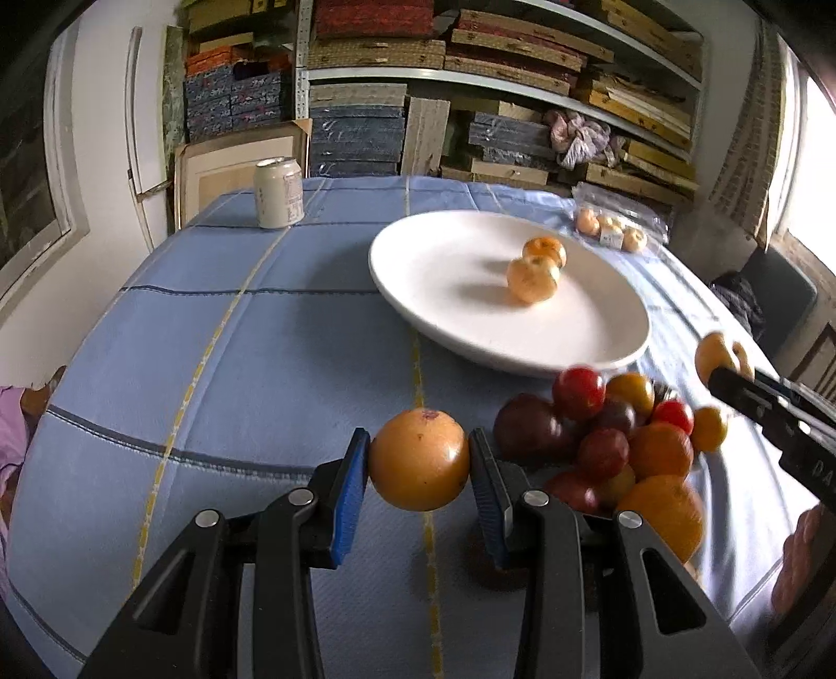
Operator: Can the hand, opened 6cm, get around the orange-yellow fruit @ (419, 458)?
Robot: Yes
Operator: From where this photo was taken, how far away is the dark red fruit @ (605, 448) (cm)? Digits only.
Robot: 13.0
